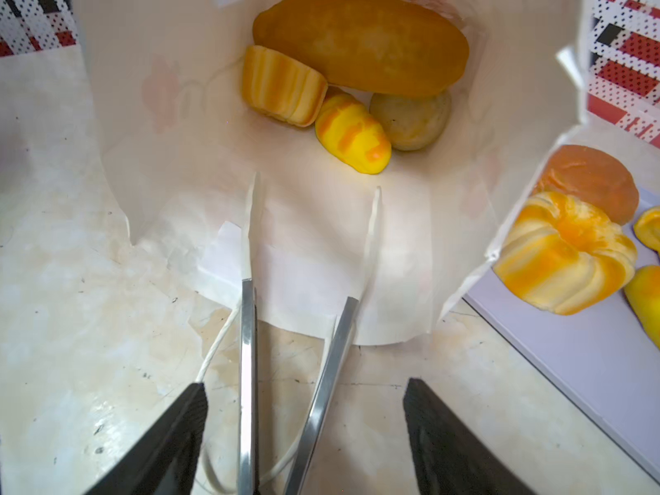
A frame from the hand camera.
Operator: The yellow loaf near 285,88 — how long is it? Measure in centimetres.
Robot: approx. 7.0 cm
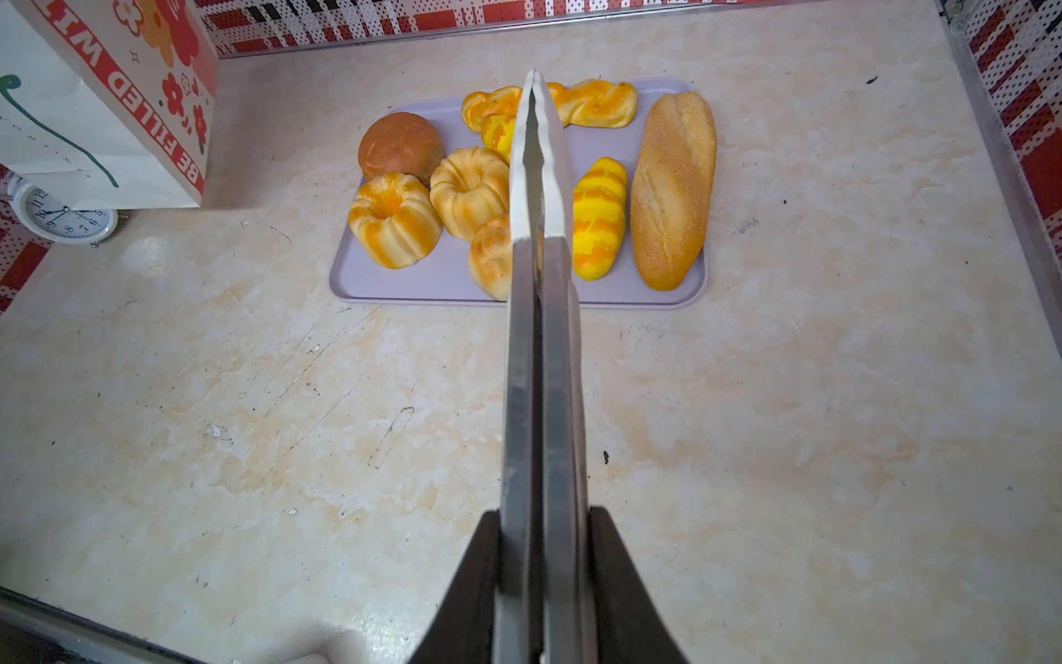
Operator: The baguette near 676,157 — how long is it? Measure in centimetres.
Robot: approx. 18.9 cm
